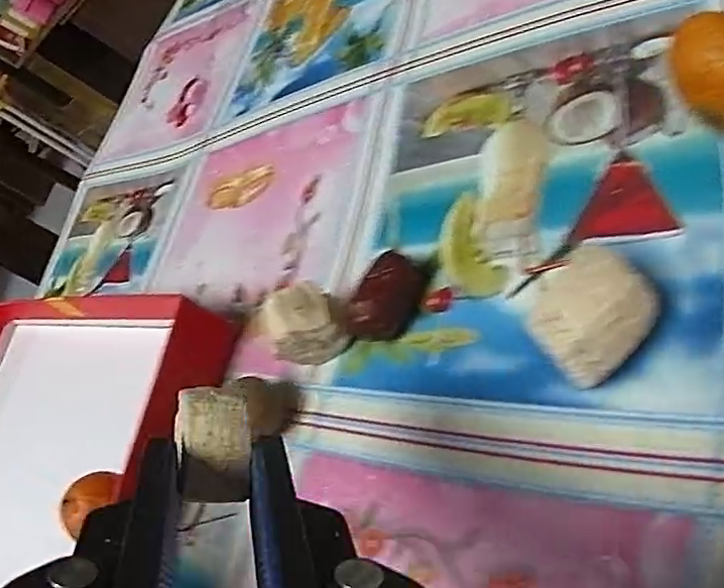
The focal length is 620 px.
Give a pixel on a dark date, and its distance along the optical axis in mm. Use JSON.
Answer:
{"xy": [384, 298], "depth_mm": 185}

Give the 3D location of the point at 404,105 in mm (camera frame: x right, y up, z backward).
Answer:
(19, 74, -239)

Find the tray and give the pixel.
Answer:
[175,314]

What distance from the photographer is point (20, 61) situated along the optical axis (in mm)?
1715

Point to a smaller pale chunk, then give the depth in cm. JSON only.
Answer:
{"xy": [213, 447], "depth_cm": 11.4}

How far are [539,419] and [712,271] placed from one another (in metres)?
0.057

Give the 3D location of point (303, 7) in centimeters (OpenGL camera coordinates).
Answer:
(-2.8, 17.2, -34.6)

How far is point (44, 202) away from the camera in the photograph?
339.2cm

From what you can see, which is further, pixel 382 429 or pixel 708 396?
pixel 382 429

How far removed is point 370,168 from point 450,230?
5.4cm

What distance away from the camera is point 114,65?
2.010 m

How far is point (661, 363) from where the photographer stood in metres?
0.135

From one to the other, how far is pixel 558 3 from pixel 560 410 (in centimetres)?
14.8

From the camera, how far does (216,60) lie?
39.9cm

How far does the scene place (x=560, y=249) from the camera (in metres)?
0.168

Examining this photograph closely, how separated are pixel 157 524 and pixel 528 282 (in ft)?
0.396

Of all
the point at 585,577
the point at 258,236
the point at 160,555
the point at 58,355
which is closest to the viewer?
the point at 160,555

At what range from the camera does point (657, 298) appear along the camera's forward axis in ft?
0.469

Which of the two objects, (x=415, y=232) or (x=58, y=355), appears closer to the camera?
(x=415, y=232)

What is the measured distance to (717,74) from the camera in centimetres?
12.4
